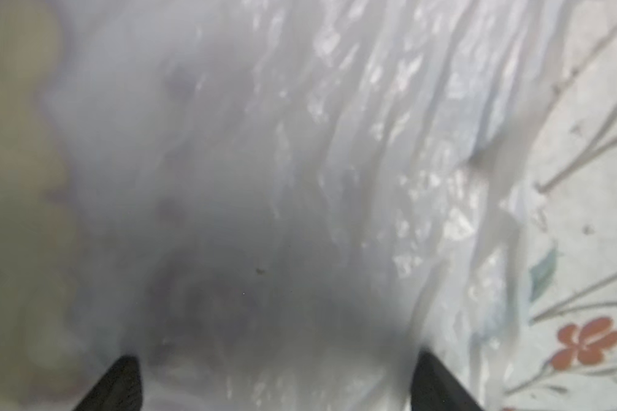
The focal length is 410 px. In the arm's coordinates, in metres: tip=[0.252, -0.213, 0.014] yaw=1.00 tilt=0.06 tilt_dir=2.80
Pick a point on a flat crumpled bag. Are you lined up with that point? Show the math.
Flat crumpled bag: at (352, 32)
Spot straight below the gripper: (272, 377)
Error right in the image ≈ 0.012 m
Error up in the image ≈ 0.073 m
Image right, in the arm's axes = (cos(yaw), sin(yaw)) = (cos(1.00), sin(1.00)) = (0.540, 0.841)
Image up, in the arm's axes = (-sin(yaw), cos(yaw)) = (-0.841, 0.540)
Move = error right × image right + error up × image up = 0.012 × (0.540, 0.841) + 0.073 × (-0.841, 0.540) = (-0.055, 0.050) m
Target = tip + move = (0.252, -0.213) + (-0.055, 0.050) = (0.197, -0.163) m
Distance to move = √((-0.055)² + 0.050²) = 0.074 m
Lined up (within 0.02 m)? 0.074 ≥ 0.02, so no
